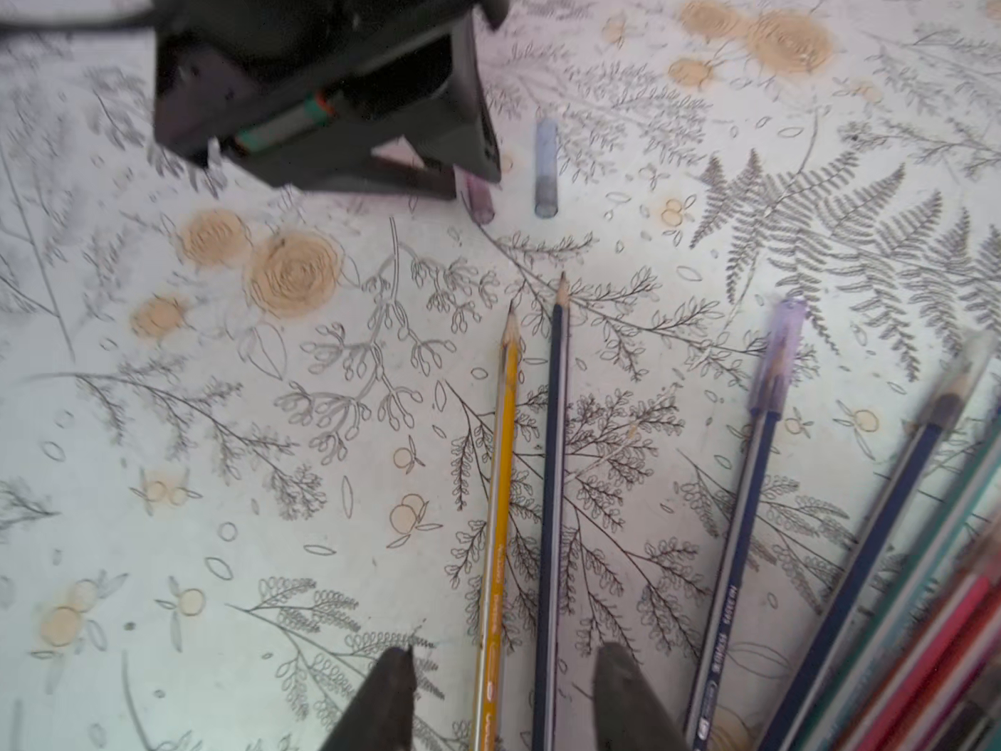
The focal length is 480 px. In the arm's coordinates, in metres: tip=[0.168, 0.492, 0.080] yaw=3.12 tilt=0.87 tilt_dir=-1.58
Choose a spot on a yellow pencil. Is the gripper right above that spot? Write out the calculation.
Yellow pencil: at (505, 411)
Where the gripper would land: (504, 659)
Offset right in the picture ~ 0.000 m
Offset up in the picture ~ 0.076 m
Picture right, in the arm's axes = (cos(yaw), sin(yaw)) = (cos(3.12), sin(3.12)) = (-1.000, 0.022)
Picture up, in the arm's axes = (-sin(yaw), cos(yaw)) = (-0.022, -1.000)
Move = offset right * picture right + offset up * picture up = 0.000 * (-1.000, 0.022) + 0.076 * (-0.022, -1.000) = (-0.002, -0.076) m
Goal = tip + move = (0.168, 0.492) + (-0.002, -0.076) = (0.166, 0.416) m
Length of the move = sqrt((-0.002)**2 + (-0.076)**2) = 0.076 m
Lined up (within 0.02 m)? 0.076 >= 0.02, so no
